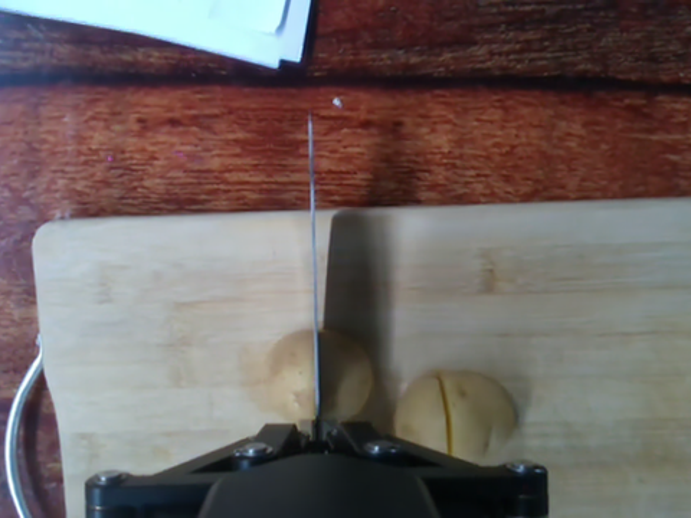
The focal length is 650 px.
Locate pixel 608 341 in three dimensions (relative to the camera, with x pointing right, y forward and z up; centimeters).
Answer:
(11.7, 29.4, -3.7)

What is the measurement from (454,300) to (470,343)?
0.069 ft

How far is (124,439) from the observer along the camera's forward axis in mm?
302

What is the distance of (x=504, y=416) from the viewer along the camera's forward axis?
28.4 centimetres

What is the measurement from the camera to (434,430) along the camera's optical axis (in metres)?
0.277

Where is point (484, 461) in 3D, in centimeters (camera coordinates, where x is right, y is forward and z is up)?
(6.3, 30.0, -9.2)

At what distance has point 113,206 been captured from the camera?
0.305 m

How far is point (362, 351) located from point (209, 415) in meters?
0.077

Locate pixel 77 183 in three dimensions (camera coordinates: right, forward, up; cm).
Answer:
(-12.6, 30.3, 3.6)

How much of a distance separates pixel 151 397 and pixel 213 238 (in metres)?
0.080

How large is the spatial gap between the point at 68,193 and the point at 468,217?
0.186 m

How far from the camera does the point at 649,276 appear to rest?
290mm

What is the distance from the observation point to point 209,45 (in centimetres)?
29.3

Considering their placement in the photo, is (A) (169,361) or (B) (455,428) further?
(A) (169,361)

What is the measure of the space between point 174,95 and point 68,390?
0.145 m

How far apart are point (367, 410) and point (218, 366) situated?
7.1cm

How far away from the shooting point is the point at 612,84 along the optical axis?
29.8cm

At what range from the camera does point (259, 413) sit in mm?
299

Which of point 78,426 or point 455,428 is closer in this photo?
point 455,428

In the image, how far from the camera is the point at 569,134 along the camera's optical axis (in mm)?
301
